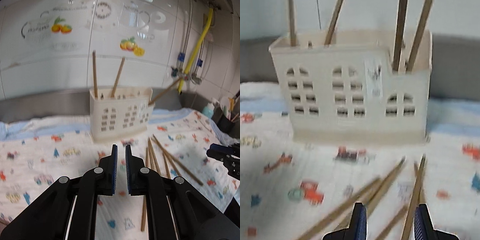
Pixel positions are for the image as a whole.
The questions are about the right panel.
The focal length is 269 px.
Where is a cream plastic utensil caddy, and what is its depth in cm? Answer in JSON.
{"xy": [353, 91], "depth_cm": 31.3}
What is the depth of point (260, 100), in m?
0.463
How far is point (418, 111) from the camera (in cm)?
33.5
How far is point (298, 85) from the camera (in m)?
0.318
